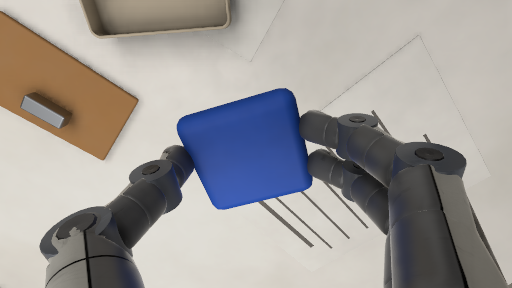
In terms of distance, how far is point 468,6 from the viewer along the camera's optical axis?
276 mm

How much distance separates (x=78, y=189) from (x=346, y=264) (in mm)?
514

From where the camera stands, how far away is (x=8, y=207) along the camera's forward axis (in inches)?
15.79

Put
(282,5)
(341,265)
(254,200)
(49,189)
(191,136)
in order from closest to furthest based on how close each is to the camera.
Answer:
1. (191,136)
2. (254,200)
3. (282,5)
4. (49,189)
5. (341,265)

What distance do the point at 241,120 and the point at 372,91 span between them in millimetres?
269

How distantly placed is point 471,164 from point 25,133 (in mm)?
673

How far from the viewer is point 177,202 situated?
10.8 cm

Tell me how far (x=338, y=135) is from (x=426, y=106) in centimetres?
30.7

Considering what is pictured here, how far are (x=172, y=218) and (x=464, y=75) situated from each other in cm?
48.9

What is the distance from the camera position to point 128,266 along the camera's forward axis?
0.216 ft

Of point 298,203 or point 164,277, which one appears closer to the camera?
point 298,203

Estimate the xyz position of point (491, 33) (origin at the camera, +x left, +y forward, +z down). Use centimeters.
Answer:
(-28.8, 29.0, -13.5)

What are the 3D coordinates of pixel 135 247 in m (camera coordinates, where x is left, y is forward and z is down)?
(0.229, 0.451, 0.197)

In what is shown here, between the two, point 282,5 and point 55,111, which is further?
point 55,111

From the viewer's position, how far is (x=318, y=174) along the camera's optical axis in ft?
0.403

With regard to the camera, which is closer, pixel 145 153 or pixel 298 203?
pixel 145 153

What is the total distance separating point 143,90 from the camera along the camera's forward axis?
31.4 cm

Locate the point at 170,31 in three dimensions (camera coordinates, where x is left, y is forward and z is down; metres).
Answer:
(0.091, 0.254, -0.120)

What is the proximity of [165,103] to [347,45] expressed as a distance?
247 mm

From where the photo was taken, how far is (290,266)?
1.593 feet

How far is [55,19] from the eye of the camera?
0.901ft

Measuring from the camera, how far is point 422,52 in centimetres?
29.7

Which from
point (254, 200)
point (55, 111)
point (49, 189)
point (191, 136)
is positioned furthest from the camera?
point (49, 189)
